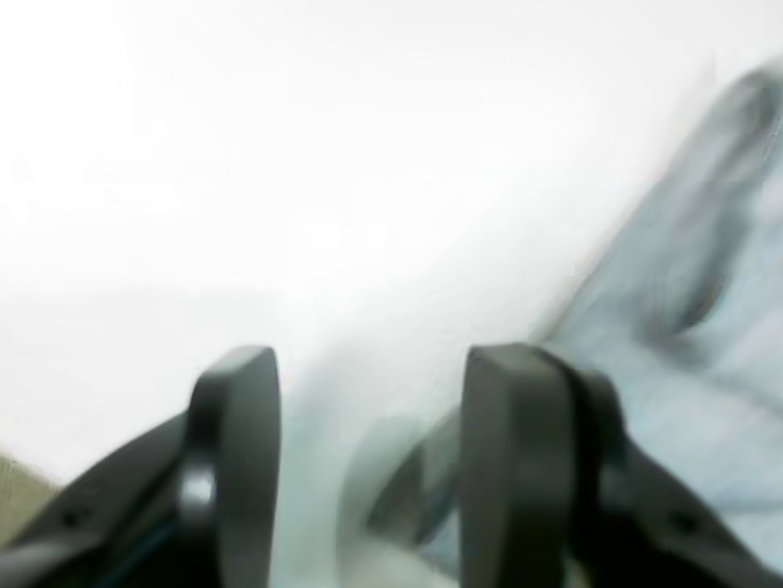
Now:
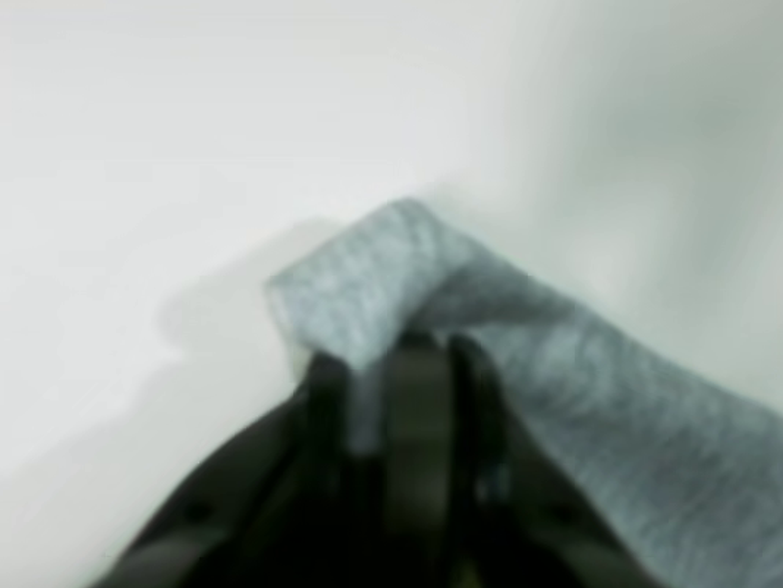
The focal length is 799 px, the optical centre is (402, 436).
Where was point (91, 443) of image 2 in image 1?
out of view
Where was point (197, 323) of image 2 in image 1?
out of view
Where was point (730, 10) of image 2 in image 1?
out of view
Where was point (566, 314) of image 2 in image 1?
out of view
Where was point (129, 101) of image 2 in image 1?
out of view
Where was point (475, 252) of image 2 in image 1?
out of view
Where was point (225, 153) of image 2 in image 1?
out of view
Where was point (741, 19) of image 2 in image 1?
out of view
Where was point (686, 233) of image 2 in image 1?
out of view
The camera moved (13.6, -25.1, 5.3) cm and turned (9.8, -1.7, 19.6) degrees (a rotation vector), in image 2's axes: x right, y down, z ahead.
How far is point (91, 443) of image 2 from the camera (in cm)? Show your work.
Same point in image 1: out of view, so can't triangulate
Depth by eye ≈ 11.4 cm
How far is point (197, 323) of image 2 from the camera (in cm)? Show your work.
Same point in image 1: out of view, so can't triangulate
Depth by eye ≈ 11.6 cm
